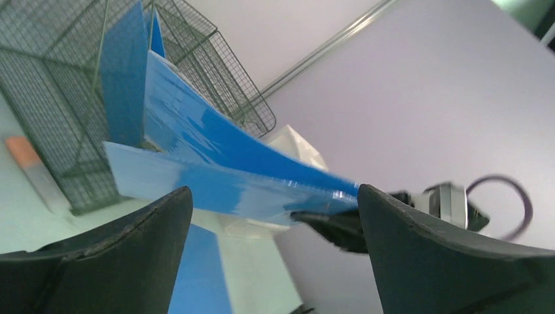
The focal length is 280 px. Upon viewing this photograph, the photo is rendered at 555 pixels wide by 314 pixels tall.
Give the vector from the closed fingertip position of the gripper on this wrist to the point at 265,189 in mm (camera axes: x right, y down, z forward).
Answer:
(-11, 11, 107)

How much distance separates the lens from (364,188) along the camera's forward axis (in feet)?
0.466

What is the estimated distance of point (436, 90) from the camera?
2.774ft

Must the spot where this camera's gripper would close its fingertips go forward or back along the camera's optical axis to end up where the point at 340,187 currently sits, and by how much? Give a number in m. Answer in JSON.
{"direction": "forward", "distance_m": 0.116}

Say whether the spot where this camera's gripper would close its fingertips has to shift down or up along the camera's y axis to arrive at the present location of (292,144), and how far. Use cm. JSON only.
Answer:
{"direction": "up", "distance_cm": 5.0}

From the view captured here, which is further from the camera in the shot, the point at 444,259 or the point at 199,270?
the point at 199,270

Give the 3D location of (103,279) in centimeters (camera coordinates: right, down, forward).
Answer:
(-4.5, 3.1, 7.2)

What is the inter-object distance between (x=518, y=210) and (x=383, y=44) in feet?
2.029

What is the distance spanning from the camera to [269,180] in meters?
0.235

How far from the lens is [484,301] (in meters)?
0.061

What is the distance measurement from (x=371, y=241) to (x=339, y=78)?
0.917 m

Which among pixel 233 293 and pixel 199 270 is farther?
pixel 233 293

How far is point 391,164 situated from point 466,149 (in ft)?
0.672

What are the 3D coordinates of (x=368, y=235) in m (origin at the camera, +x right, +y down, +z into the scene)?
(0.043, 0.037, 0.134)

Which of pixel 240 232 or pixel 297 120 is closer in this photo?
pixel 240 232

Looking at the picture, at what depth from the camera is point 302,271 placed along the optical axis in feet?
2.948

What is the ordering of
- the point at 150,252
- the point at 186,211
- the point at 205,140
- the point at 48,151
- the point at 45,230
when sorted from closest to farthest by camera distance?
the point at 150,252 < the point at 186,211 < the point at 205,140 < the point at 45,230 < the point at 48,151

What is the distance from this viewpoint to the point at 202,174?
9.07 inches

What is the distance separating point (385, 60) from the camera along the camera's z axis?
92.4 centimetres

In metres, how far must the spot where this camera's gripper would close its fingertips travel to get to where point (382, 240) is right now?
0.058

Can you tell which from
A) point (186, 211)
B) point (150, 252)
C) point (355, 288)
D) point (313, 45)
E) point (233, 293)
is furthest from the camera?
point (313, 45)

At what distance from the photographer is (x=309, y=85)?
101.5 cm

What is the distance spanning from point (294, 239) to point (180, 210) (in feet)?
2.771

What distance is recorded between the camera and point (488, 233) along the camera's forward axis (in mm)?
728

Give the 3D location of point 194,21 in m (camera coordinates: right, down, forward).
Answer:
(-0.212, -0.342, 0.698)

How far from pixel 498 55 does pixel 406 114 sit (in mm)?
292

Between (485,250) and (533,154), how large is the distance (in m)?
0.903
